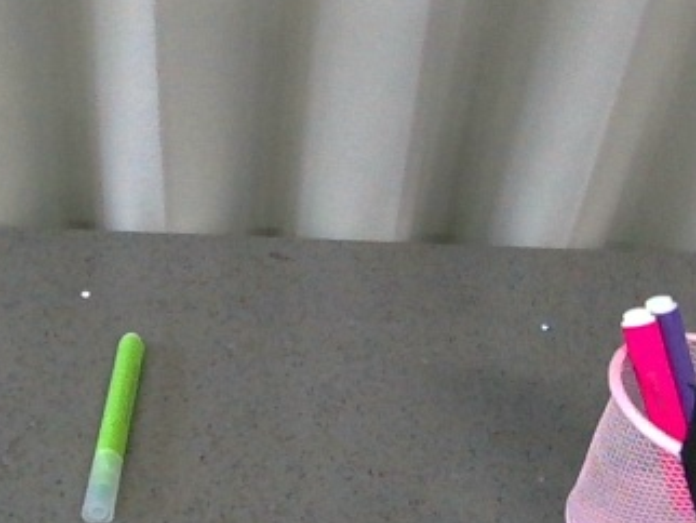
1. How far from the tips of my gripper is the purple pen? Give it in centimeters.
Approximately 31.8cm
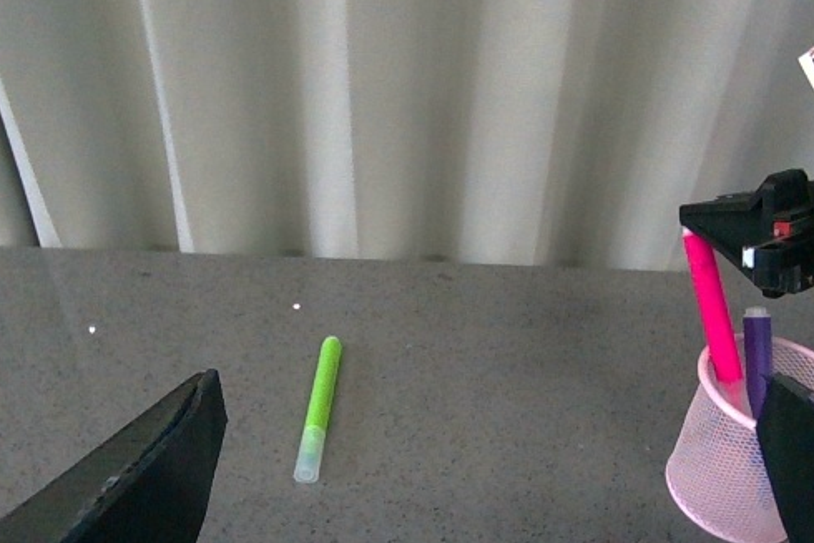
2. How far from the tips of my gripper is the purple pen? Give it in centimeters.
Approximately 35.3cm
